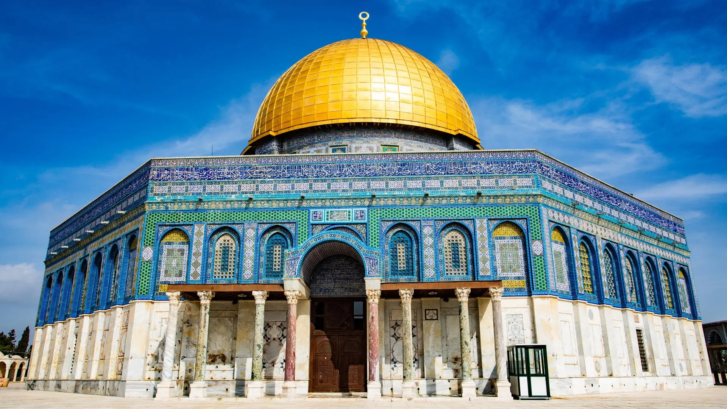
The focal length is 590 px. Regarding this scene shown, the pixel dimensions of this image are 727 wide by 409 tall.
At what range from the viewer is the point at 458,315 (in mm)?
17516

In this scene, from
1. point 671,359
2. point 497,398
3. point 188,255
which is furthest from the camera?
point 671,359

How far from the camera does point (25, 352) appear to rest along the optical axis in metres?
47.3

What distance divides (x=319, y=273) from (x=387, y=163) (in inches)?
162

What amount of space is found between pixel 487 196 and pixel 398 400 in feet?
22.2

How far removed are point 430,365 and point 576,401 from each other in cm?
424

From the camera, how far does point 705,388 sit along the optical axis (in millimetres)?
23234

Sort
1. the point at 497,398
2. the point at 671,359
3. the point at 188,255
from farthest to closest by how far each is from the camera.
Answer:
the point at 671,359, the point at 188,255, the point at 497,398

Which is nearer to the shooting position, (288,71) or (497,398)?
(497,398)

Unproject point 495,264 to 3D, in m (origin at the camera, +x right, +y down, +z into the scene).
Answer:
(3.95, 1.80, 17.80)

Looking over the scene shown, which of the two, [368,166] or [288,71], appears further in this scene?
[288,71]

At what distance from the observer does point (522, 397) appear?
51.1 feet

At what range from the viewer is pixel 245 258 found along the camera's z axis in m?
18.1

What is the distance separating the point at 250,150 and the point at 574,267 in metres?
13.9

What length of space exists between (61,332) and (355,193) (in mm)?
13874

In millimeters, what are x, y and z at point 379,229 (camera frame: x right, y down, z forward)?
(480, 757, 18125)

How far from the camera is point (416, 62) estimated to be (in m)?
24.9

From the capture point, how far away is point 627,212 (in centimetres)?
2255

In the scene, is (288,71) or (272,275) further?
(288,71)

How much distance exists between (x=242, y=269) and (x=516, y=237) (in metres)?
8.37

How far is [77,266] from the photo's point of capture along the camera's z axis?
23516mm

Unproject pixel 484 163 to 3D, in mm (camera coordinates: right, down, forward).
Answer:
(3816, -1284, 18734)

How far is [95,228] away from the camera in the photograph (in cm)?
2242
